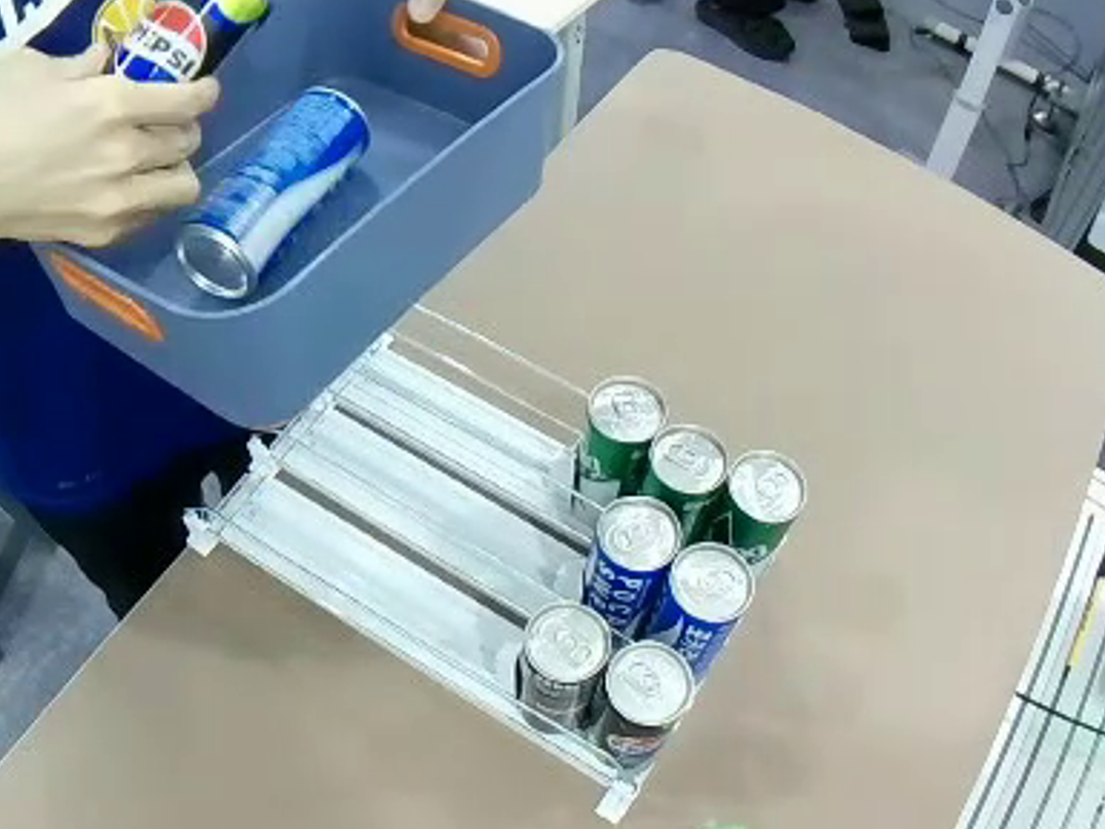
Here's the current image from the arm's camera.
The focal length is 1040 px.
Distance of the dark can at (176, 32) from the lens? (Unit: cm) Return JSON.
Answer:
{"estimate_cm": 45.6}
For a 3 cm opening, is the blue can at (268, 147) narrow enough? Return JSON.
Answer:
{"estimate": false}
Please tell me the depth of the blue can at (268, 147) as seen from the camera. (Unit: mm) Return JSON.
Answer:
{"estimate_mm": 532}
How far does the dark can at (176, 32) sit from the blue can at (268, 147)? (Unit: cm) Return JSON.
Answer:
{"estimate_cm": 9.1}
